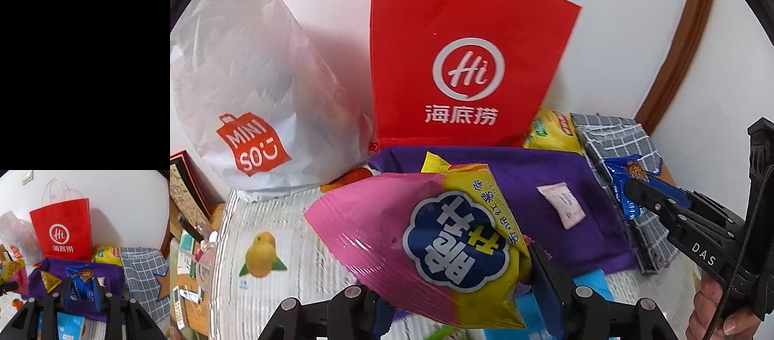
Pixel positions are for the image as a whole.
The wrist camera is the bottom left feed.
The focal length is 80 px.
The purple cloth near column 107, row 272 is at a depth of thirty centimetres.
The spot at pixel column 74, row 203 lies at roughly twenty centimetres from the camera.
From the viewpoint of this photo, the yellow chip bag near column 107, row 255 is thirty-four centimetres away.
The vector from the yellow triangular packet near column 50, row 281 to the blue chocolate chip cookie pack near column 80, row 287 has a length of nineteen centimetres.
